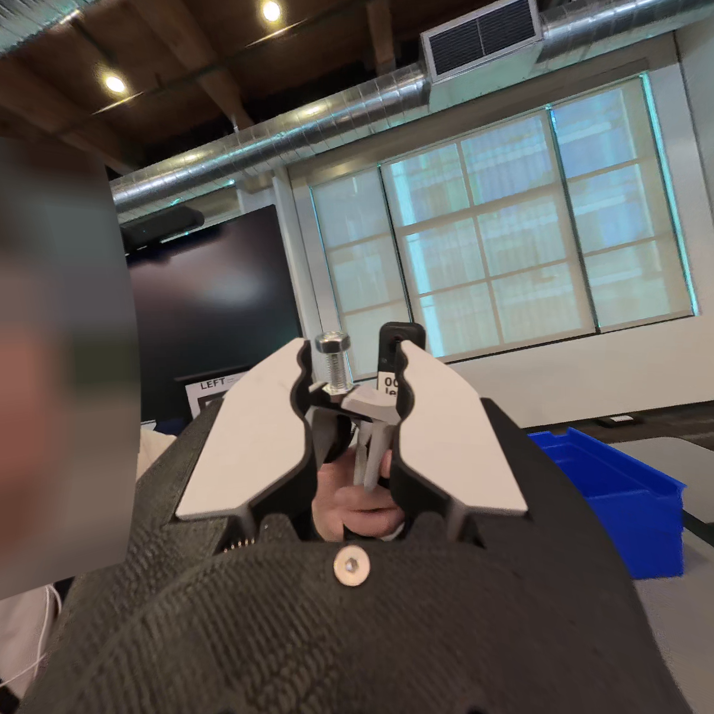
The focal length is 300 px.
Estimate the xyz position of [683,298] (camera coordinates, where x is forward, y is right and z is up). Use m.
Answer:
(2.474, 2.698, 0.481)

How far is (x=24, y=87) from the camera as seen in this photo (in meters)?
2.016

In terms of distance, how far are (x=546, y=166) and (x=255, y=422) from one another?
3.507 metres

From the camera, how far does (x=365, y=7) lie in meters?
2.062

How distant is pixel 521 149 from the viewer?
2.662m

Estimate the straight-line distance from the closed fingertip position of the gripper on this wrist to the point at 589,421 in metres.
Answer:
3.270

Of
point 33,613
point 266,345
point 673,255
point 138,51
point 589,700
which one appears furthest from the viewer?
point 673,255

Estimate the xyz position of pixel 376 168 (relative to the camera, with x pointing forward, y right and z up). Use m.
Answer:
(2.904, 0.193, 1.830)

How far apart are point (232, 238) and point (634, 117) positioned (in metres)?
3.402

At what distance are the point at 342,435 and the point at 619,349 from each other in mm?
3189

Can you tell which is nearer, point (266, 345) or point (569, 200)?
point (266, 345)

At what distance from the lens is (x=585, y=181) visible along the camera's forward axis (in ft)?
8.511

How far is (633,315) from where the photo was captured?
8.376 feet

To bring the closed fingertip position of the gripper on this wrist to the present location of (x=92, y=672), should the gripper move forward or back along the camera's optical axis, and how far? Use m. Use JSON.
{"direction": "back", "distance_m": 0.106}

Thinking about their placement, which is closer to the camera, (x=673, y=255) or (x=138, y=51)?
(x=138, y=51)

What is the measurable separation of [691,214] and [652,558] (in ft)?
11.272

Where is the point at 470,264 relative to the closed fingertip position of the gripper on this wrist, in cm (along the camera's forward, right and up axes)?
(266.6, 106.5, 86.1)

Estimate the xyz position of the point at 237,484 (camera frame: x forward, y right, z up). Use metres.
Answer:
(0.068, -0.027, -0.029)

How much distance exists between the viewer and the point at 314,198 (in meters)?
3.036

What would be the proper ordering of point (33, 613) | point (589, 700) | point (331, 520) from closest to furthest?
point (589, 700), point (331, 520), point (33, 613)

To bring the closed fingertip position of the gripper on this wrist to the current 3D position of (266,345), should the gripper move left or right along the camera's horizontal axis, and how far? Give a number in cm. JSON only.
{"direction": "left", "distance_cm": 46.6}

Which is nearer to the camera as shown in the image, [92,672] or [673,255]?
[92,672]

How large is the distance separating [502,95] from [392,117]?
109.2 centimetres

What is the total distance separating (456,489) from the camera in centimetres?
6.6

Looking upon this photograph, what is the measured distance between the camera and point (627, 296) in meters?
2.560

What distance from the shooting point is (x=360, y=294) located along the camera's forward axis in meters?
3.015

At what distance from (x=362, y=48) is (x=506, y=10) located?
1059mm
